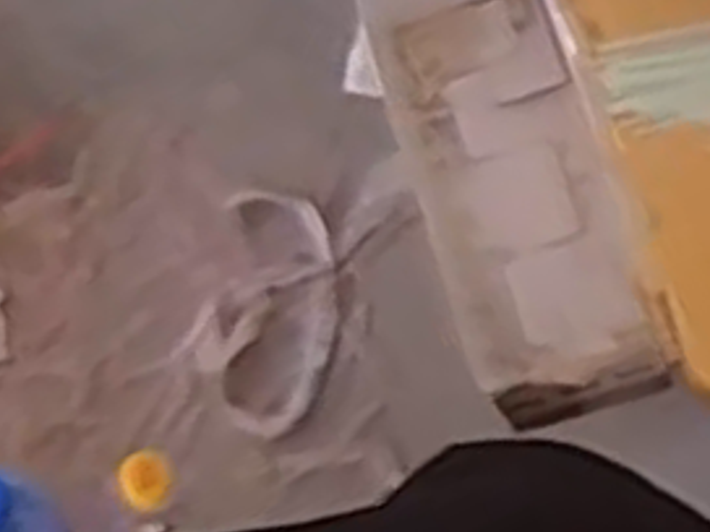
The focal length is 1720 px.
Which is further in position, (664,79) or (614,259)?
(614,259)

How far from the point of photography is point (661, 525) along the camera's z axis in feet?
2.124

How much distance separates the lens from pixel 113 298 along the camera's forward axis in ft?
3.904

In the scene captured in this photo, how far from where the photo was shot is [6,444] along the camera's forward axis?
1.160m

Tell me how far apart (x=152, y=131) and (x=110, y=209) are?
65 millimetres

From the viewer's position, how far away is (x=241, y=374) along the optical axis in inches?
46.09

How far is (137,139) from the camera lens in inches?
48.07

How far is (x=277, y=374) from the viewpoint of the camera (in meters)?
1.172

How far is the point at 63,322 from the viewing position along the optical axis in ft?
3.888

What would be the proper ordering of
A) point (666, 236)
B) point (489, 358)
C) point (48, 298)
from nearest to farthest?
point (666, 236), point (489, 358), point (48, 298)

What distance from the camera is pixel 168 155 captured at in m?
1.217

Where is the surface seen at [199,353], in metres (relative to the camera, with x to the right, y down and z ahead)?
(-0.106, 0.060, 1.179)

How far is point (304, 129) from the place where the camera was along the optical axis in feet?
4.014

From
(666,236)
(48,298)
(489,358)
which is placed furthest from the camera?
(48,298)

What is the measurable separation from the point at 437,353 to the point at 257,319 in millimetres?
127

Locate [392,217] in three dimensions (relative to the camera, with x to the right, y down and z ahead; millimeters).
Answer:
(26, -34, 1205)

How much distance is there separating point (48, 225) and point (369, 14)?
0.459m

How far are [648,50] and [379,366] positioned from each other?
0.502 m

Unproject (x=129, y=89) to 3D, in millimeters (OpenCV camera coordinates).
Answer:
(-162, -127, 1236)

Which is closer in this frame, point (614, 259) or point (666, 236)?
point (666, 236)

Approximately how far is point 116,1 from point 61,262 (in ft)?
0.673

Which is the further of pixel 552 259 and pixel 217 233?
pixel 217 233

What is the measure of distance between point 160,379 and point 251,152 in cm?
17.4
